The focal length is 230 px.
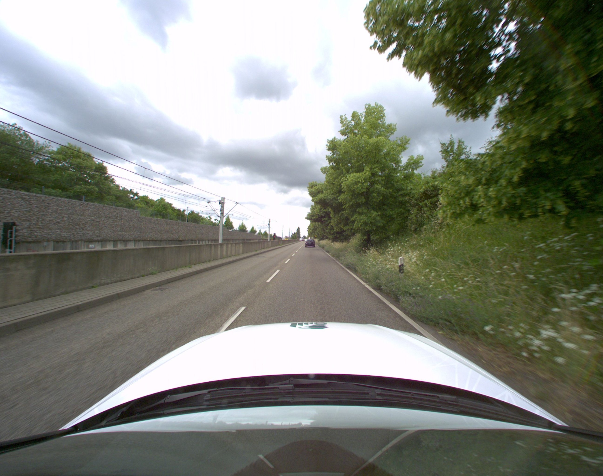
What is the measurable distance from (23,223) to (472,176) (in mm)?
19958

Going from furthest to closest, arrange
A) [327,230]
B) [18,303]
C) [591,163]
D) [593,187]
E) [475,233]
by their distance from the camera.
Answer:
[327,230], [475,233], [18,303], [591,163], [593,187]

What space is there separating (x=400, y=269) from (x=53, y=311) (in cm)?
775

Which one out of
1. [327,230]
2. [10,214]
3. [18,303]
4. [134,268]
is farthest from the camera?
[327,230]

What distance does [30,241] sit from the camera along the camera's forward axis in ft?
40.9

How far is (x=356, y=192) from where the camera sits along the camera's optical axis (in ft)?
42.9

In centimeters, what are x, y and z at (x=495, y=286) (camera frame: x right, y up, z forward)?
(335, -87, 399)

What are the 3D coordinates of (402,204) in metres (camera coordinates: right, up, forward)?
(6.79, 2.23, 15.89)

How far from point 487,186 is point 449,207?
81 cm

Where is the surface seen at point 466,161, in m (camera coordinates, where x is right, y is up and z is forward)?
(2.84, 1.31, 3.99)

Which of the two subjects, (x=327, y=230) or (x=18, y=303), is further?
(x=327, y=230)

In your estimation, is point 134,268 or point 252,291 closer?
point 252,291

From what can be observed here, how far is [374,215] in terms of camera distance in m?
13.7

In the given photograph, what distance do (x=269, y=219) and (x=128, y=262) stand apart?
174 feet

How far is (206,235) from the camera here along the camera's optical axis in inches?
1334

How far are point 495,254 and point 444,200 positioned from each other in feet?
10.3

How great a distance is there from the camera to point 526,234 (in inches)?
247

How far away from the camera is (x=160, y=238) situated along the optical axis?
23326mm

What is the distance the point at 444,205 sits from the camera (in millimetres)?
4215

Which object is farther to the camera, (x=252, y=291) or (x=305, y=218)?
(x=305, y=218)

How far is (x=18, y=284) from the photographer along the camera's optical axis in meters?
4.58

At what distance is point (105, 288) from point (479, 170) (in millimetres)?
9185

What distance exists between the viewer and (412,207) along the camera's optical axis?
515 inches
